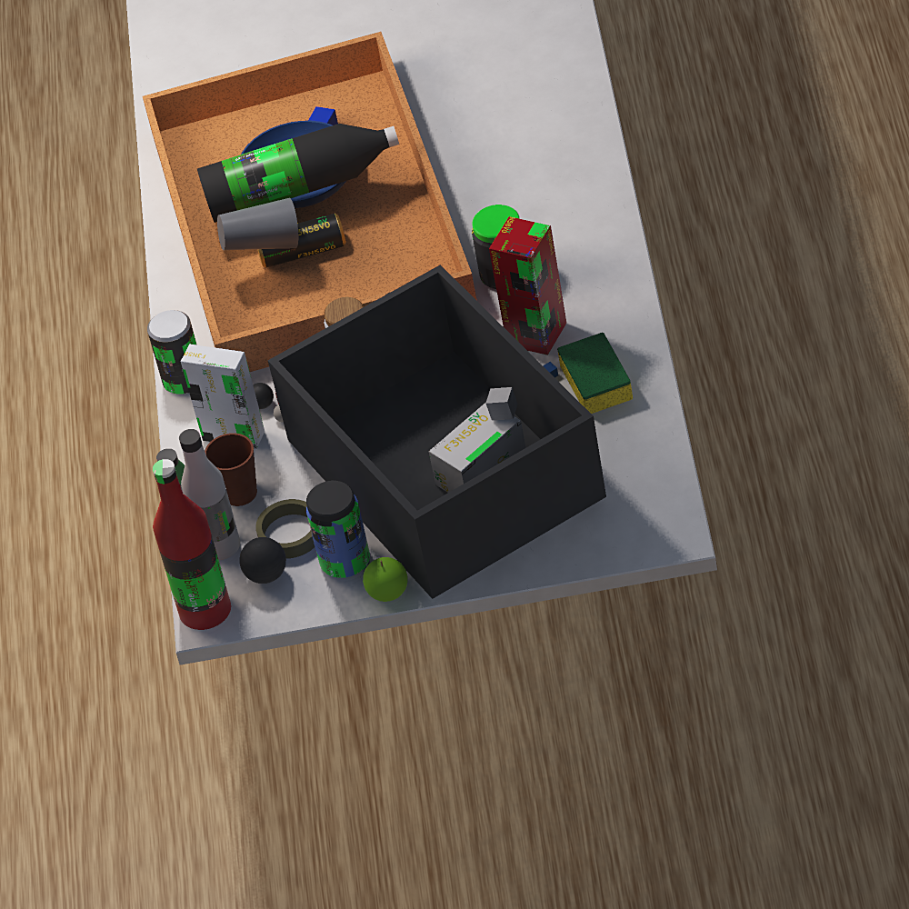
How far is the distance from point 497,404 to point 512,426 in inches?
1.64

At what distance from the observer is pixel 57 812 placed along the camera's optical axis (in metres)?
5.769

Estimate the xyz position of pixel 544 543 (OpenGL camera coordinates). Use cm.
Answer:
(12.7, -12.6, -509.2)

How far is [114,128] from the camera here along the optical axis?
6.891 m

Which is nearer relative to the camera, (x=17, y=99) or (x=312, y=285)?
(x=312, y=285)

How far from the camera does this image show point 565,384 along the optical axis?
17.384ft

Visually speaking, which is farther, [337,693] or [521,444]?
[337,693]

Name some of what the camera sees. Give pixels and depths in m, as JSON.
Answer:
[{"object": "ball", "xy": [263, 394], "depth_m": 5.322}, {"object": "can", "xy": [309, 241], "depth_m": 5.521}]

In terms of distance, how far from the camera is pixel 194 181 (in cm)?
571.3

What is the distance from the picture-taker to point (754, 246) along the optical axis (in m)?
6.428

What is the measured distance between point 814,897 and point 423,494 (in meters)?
0.898

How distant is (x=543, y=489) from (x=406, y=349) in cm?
39.0

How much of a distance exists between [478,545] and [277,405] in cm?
45.3

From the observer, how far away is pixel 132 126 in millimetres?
6887

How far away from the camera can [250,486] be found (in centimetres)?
520.1

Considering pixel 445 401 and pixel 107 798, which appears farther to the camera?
pixel 107 798

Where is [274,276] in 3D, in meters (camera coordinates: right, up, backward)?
(-0.278, 0.275, -5.537)

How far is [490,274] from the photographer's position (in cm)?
542.6
